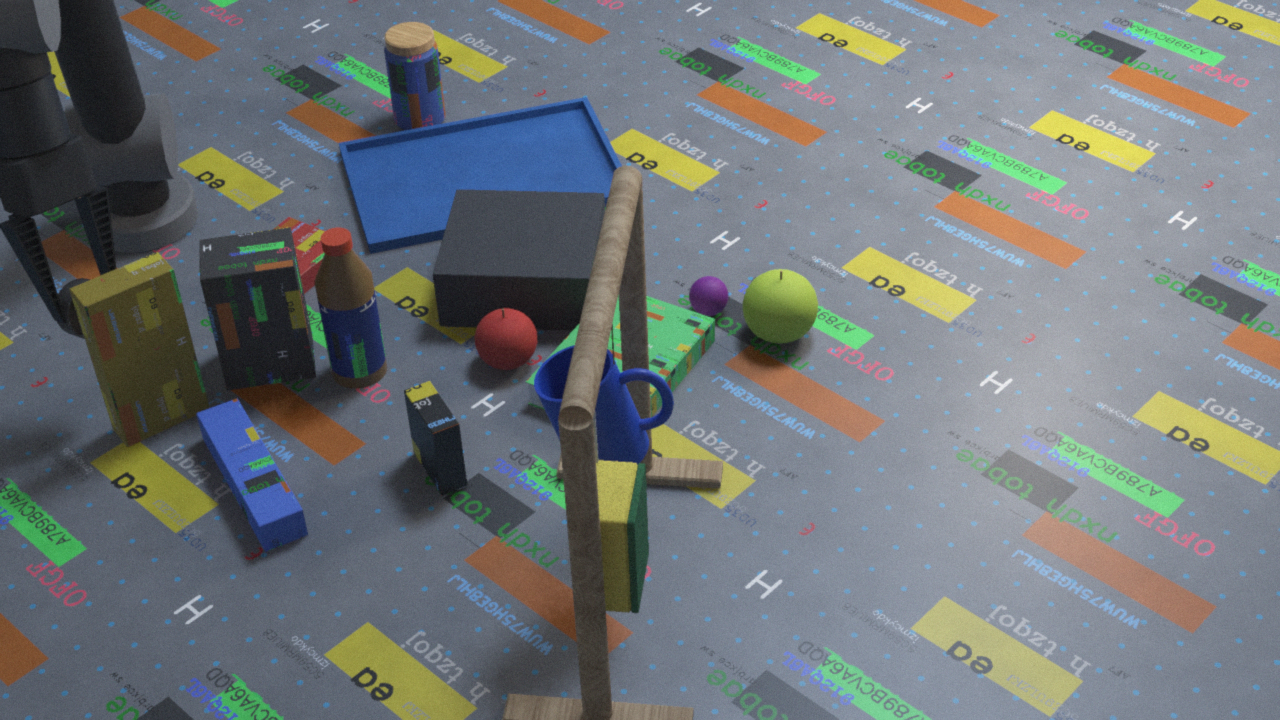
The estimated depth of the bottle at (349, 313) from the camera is 5.8 ft.
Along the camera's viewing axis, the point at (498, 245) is 6.2 ft out.
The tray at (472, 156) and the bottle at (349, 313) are 1.4 ft apart.
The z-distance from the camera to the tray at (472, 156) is 7.0 ft.
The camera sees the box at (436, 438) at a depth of 5.4 ft.
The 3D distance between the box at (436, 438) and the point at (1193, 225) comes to 3.0 ft.
